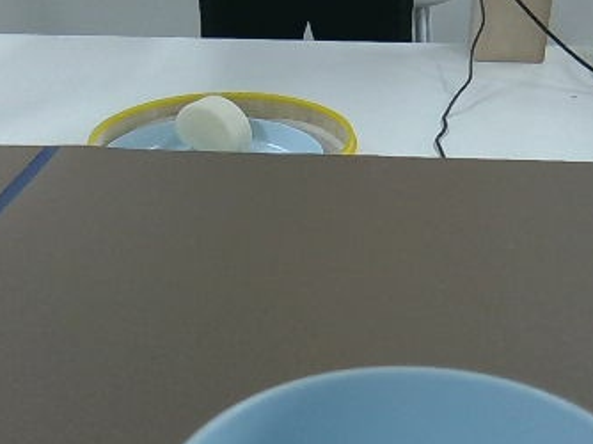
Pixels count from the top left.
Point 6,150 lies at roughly 0.550 m from the camera.
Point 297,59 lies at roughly 1.095 m from the camera.
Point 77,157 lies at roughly 0.535 m from the camera.
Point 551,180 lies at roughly 0.495 m from the camera.
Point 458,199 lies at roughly 0.471 m from the camera.
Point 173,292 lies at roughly 0.387 m from the camera.
